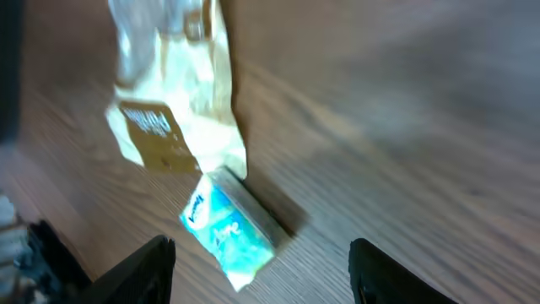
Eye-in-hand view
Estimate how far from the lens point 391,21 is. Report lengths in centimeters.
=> 13.9 centimeters
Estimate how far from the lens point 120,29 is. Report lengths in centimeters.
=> 21.6 centimeters
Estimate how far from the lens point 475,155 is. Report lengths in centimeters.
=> 13.2 centimeters
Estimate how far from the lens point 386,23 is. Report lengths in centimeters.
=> 14.1 centimeters
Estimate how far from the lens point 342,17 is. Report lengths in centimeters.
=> 15.1 centimeters
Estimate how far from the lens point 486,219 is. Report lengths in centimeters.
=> 13.4 centimeters
